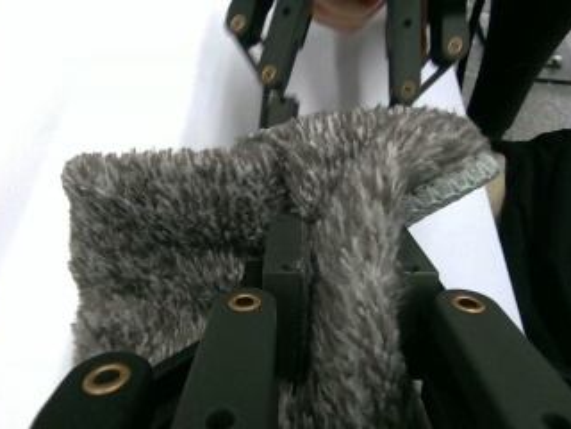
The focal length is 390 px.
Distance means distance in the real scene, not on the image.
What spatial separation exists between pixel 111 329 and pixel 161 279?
1.9 centimetres

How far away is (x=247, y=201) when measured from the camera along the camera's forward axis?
96mm

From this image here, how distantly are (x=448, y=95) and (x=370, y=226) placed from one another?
20.4 cm

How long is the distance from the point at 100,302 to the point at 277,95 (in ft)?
0.315

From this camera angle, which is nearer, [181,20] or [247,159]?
[247,159]

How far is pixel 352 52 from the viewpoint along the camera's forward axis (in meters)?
0.258

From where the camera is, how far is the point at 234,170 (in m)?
0.093

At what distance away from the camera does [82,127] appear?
0.224 m

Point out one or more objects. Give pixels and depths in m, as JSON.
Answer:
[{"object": "grey fluffy cloth", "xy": [215, 222], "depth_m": 0.099}]

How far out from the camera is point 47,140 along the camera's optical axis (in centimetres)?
21.9

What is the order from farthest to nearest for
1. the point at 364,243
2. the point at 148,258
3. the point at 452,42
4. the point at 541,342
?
the point at 541,342
the point at 452,42
the point at 148,258
the point at 364,243

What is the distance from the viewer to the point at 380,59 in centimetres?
25.6

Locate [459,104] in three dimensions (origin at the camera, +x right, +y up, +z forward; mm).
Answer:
(111, 70, 241)

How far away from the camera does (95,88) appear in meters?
0.237

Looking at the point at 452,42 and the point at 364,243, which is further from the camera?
the point at 452,42

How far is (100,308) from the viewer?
0.111 m

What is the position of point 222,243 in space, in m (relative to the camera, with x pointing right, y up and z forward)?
(-0.017, -0.008, 0.105)

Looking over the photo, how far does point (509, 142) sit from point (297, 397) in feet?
1.224
